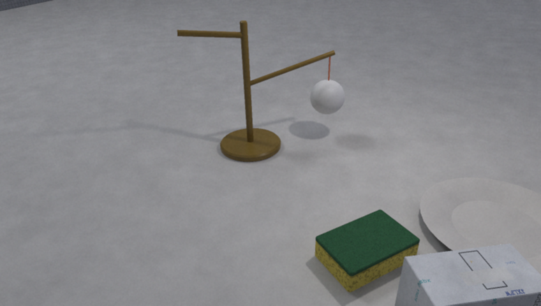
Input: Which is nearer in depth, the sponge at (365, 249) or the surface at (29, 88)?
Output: Closer: the sponge at (365, 249)
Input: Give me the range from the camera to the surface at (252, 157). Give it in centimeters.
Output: Approximately 70.5 cm.
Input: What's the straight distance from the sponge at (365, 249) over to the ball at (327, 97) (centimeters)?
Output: The distance is about 32.9 cm.
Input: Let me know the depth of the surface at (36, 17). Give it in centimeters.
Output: Somewhere near 204.6 cm.
